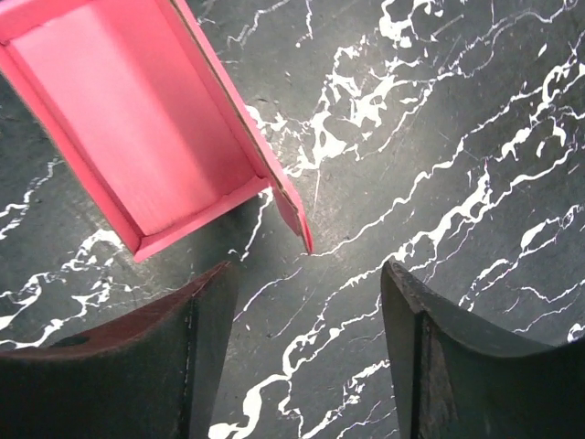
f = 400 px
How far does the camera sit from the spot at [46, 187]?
about 21.9 cm
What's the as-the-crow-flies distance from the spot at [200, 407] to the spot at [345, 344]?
about 17.5 cm
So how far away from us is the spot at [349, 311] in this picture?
about 26.3 cm
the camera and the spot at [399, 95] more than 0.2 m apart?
yep
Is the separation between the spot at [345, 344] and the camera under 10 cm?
nope
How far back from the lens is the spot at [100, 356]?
about 6.2 cm
